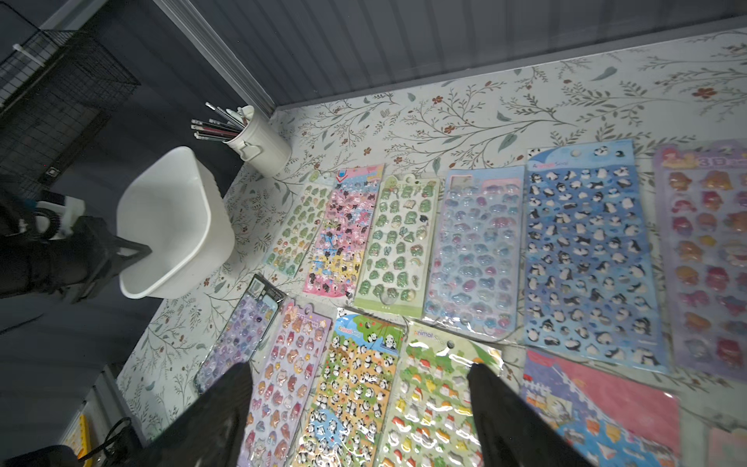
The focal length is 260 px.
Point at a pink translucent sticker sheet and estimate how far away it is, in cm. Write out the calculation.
Position in the image: (338, 248)
Edges: (327, 296), (356, 168)
Size in pixels = sqrt((356 - 327)^2 + (296 - 168)^2) = 131 px
True size: about 21.8 cm
Distance = focal length * true size / size in pixels = 260 * 21.8 / 131 = 43.3 cm
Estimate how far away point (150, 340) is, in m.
0.547
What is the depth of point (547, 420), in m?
0.220
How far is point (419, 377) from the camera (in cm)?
28.0
